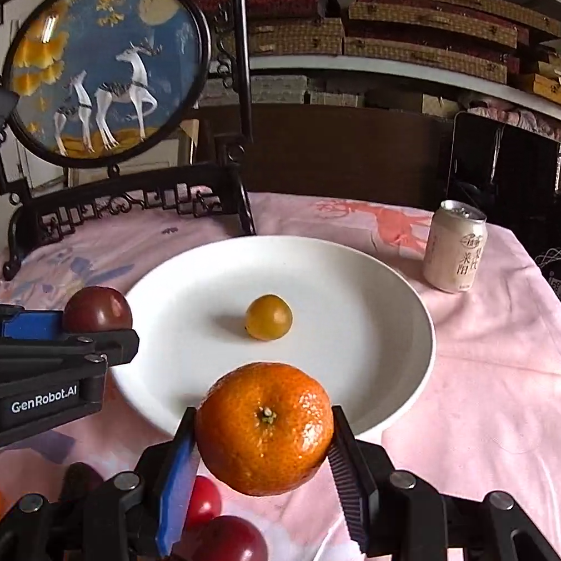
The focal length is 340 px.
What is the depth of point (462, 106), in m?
0.84
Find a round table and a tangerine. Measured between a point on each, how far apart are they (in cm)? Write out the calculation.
Round table: at (521, 389), depth ≈ 22.5 cm
Tangerine: at (264, 428), depth ≈ 9.7 cm
Difference in the image plane ≈ 21.5 cm
Depth difference = 22.5 - 9.7 = 12.8 cm
Straight-line distance = √(difference in the image plane² + depth difference²) = √(21.5² + 12.8²) = 25.0 cm
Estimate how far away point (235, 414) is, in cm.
9.9
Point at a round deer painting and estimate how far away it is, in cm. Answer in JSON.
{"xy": [108, 73], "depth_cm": 32.6}
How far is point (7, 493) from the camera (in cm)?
17.0
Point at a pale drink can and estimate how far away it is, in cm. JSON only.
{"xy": [455, 248], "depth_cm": 30.7}
